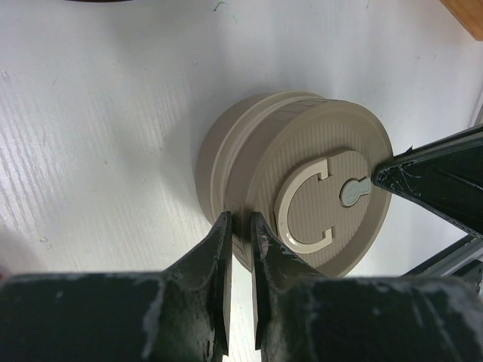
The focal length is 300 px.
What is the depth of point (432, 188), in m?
0.168
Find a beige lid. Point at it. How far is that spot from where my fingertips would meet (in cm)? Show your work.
Where the fingertips would meet: at (241, 218), depth: about 14.9 cm
Beige lid: at (290, 156), depth: about 14.9 cm
Forward = object depth - fingertip depth = 14.9 - 14.9 = 0.0 cm
Right of the fingertips: about 2.5 cm
Down from the fingertips: about -3.1 cm
Straight-line distance = sqrt(forward^2 + right^2 + down^2) = sqrt(0.0^2 + 2.5^2 + (-3.1)^2) = 4.0 cm
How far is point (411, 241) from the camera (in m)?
0.356
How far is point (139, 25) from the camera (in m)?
0.166
